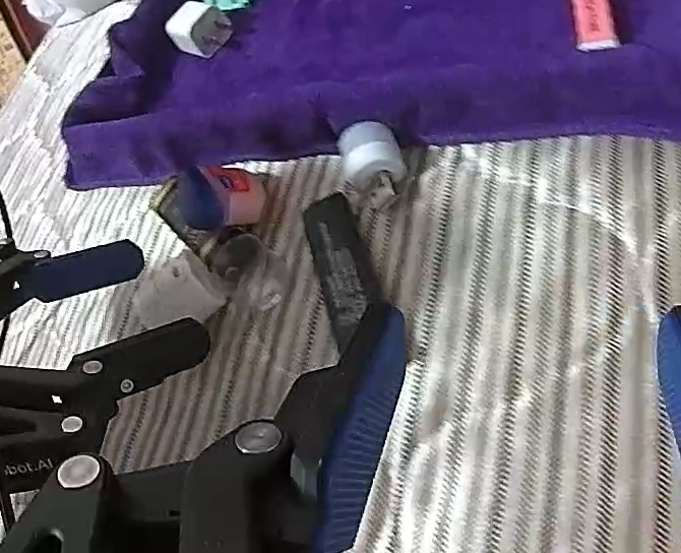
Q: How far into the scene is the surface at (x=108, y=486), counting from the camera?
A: The surface at (x=108, y=486) sits about 8.0cm away.
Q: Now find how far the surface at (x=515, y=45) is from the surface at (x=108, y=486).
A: About 24.2cm.
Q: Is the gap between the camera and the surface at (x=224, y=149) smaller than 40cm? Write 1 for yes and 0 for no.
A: 1
